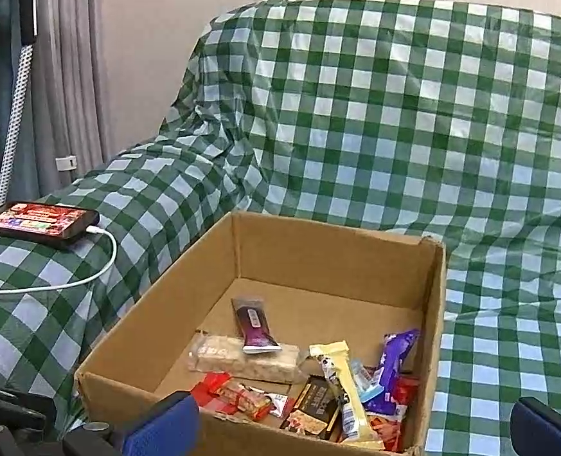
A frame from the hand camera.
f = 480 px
1. What's the range from the camera to pixel column 533, row 450? Report lengths in cm. Roughly is fine. Tell me briefly.
About 10 cm from the camera.
2. What's the range from the camera to pixel column 261, row 330? Report lengths in cm. Roughly is fine. Tell me briefly.
About 50 cm from the camera.
3. What's the range from the camera to pixel column 491, row 58? Report lengths in cm. Roughly is fine. Tell me briefly.
About 71 cm from the camera.
4. What's the range from the camera to pixel column 352, row 101? Report lengths in cm. Roughly is fine. Tell me briefly.
About 80 cm from the camera.
5. What's the range from the camera to pixel column 167, row 367? Report lengths in cm. Roughly is fine. Tell me briefly.
About 48 cm from the camera.
